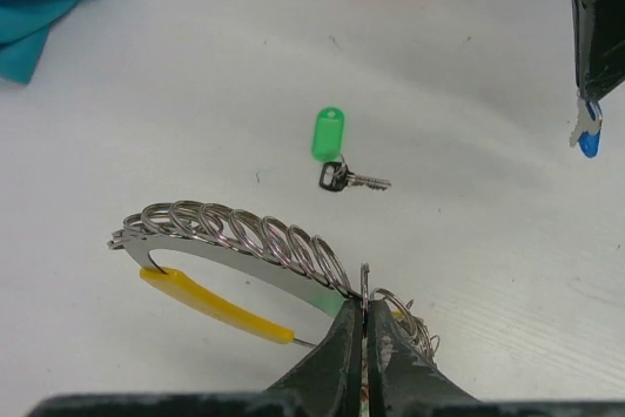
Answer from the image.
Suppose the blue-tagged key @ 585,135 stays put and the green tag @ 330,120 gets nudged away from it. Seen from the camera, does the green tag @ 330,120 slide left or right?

left

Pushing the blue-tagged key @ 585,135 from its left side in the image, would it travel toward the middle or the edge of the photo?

the edge

